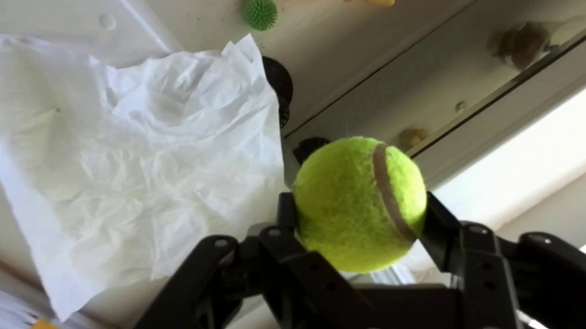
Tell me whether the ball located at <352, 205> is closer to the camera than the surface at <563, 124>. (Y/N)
Y
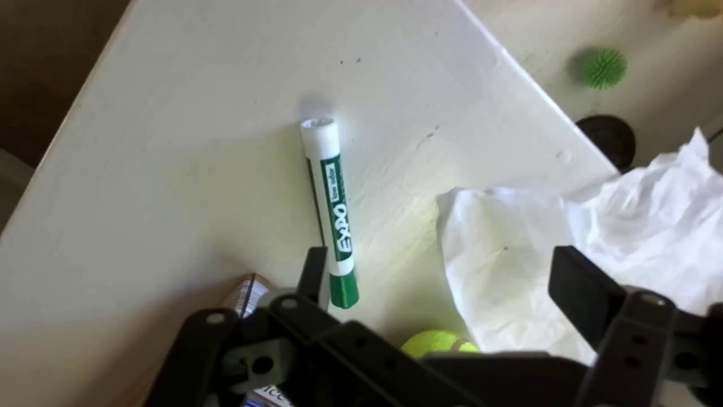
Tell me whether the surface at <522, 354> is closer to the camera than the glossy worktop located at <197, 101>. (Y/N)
Y
